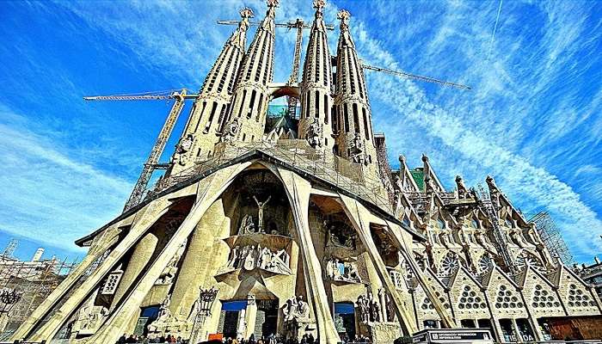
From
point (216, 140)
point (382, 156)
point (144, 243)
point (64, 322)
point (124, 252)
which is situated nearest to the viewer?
point (64, 322)

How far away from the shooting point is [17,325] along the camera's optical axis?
77.0ft

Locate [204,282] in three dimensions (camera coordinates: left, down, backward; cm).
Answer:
(550, 628, -1741)

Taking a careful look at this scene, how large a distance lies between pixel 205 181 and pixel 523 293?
19.8m

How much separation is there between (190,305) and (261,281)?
395cm

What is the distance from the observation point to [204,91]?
28.6 m

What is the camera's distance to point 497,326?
16.9 meters

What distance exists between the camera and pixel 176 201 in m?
18.9

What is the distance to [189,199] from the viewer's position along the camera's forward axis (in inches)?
760

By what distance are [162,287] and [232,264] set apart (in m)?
4.21

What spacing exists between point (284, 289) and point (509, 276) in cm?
1424

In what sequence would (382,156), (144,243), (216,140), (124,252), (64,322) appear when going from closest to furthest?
(64,322) < (124,252) < (144,243) < (216,140) < (382,156)

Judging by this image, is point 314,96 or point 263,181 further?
point 314,96

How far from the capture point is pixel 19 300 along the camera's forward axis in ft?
80.5

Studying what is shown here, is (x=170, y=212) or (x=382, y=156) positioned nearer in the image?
(x=170, y=212)

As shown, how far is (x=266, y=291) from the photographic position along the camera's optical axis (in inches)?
668

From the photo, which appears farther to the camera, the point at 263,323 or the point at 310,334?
the point at 263,323

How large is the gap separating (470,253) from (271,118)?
22.5 meters

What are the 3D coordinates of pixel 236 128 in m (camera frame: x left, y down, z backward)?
(5.07, -3.39, -23.94)

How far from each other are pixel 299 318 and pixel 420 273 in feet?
21.0

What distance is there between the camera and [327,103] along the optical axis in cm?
2773

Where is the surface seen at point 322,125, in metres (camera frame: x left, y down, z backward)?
(-1.78, -3.81, -24.89)

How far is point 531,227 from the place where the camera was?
26.7 meters
